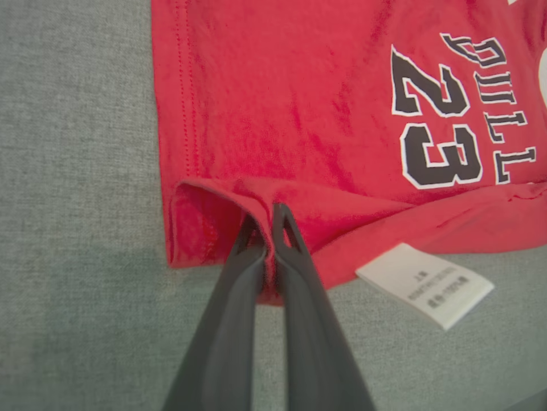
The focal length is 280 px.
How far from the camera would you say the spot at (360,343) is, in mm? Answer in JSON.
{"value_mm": 154}
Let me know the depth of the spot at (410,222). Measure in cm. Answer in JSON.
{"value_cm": 16.5}
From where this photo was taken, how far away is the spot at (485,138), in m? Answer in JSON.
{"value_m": 0.217}
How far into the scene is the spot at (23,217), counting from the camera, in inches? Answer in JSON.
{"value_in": 3.8}
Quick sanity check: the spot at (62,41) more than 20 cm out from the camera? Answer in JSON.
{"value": false}
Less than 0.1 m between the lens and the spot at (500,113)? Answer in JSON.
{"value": false}
